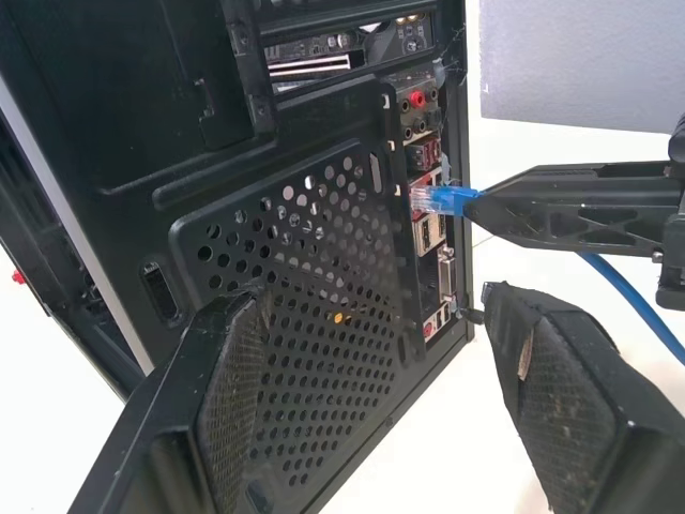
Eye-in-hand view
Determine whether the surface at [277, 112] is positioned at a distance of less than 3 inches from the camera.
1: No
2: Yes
1
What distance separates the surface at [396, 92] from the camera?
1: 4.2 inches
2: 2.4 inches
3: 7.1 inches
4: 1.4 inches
3
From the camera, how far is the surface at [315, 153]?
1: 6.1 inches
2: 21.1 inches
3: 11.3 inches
1
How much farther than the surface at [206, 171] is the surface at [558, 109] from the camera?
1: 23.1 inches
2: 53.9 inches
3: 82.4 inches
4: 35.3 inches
1
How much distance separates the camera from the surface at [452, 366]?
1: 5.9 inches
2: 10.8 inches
2
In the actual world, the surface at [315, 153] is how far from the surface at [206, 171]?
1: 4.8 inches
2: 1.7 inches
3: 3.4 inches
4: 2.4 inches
2
